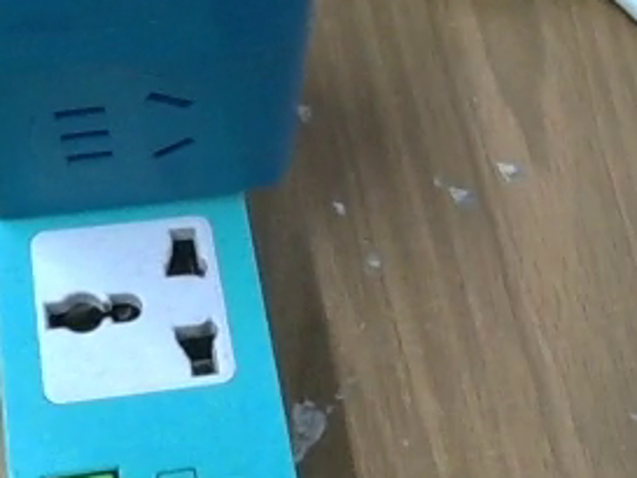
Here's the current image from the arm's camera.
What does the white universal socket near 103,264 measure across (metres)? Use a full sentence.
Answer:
The white universal socket near 103,264 has a width of 0.034m.
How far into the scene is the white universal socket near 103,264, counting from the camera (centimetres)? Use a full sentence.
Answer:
The white universal socket near 103,264 appears at a camera distance of 16.9cm.
